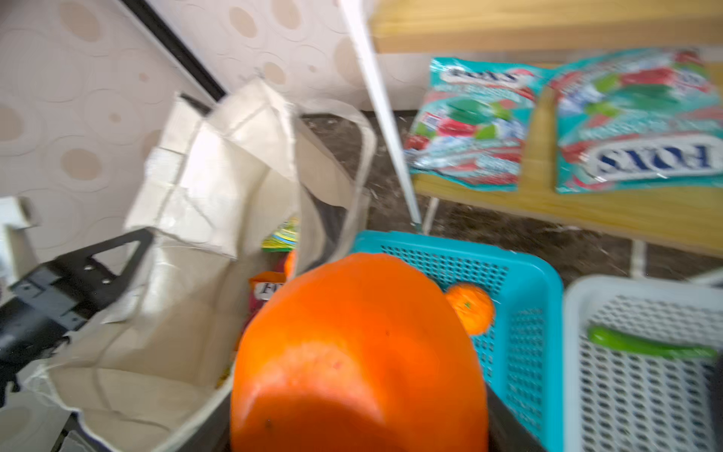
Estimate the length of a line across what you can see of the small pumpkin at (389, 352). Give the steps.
Real size ≈ 5.9 cm
Opposite edges: (238, 352), (475, 352)
Apparent size = 475 − 238 = 237 px
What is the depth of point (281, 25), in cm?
51.3
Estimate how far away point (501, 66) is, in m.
0.304
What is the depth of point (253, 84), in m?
0.255
